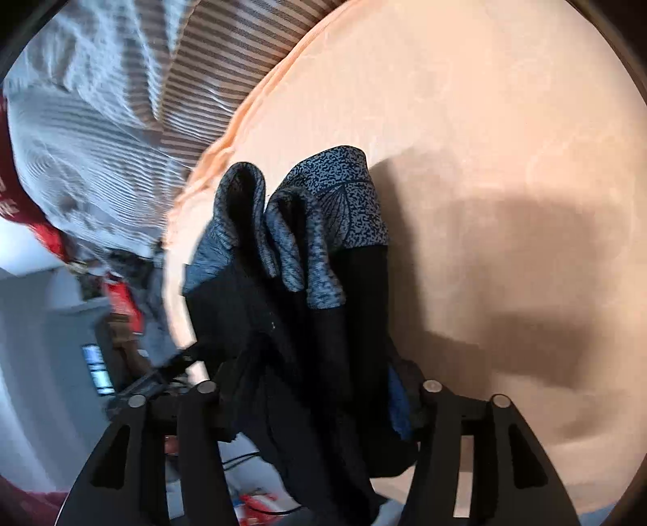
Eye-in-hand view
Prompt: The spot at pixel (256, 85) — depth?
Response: roughly 0.239 m

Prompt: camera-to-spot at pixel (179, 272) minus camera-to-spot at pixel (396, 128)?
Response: roughly 0.415 m

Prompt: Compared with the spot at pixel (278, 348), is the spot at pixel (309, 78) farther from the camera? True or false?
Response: true

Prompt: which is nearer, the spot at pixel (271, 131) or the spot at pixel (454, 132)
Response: the spot at pixel (454, 132)

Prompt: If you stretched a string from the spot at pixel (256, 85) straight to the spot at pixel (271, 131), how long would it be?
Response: roughly 0.093 m

